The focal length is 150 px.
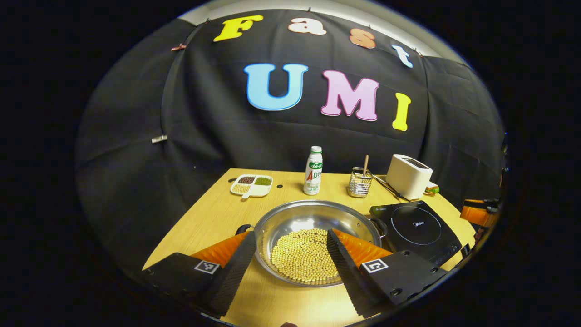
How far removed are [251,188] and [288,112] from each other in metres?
0.461

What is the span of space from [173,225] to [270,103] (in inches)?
36.24

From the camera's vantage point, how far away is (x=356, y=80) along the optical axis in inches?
25.21

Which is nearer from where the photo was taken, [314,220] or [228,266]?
[228,266]

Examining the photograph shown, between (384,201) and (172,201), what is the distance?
1.047 metres

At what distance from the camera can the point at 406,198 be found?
1.510 feet

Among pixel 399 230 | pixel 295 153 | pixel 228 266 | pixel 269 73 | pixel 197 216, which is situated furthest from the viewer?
pixel 295 153

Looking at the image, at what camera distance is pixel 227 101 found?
62.2 cm

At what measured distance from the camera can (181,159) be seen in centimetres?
67.2

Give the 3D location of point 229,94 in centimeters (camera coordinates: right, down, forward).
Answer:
(-30.7, -41.6, 60.8)

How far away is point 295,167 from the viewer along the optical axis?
0.834 m

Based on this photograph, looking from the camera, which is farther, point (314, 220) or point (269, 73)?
point (269, 73)

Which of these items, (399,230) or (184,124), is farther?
(184,124)

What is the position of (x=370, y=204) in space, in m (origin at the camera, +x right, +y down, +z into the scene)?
(0.298, 0.161, 0.466)

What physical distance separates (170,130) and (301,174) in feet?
2.664

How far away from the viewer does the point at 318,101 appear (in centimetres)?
68.7

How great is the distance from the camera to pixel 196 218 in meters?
0.353

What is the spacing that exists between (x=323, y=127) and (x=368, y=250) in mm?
749

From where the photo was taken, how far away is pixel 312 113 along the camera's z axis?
713mm

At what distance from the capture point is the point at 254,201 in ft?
1.582

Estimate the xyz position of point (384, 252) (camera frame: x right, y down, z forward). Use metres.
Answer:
(0.074, 0.076, 0.077)

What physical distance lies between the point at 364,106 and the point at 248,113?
65.3 centimetres

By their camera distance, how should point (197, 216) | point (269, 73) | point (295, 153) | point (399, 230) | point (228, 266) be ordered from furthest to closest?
1. point (295, 153)
2. point (269, 73)
3. point (197, 216)
4. point (399, 230)
5. point (228, 266)
